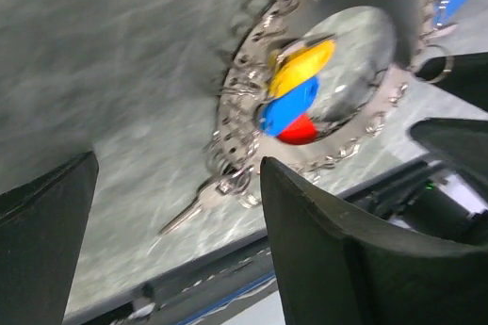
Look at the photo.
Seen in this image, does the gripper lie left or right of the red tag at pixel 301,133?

left

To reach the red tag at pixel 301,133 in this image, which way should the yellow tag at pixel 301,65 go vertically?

down

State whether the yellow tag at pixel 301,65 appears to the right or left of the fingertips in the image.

right

